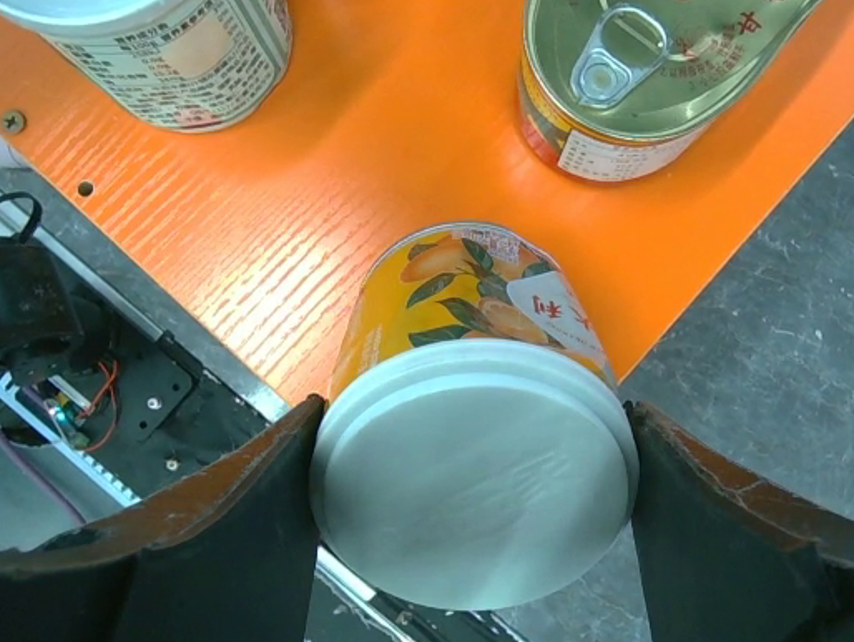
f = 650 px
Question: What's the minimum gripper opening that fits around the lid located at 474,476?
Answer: Around 0.061 m.

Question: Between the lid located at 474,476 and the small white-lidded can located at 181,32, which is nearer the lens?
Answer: The lid.

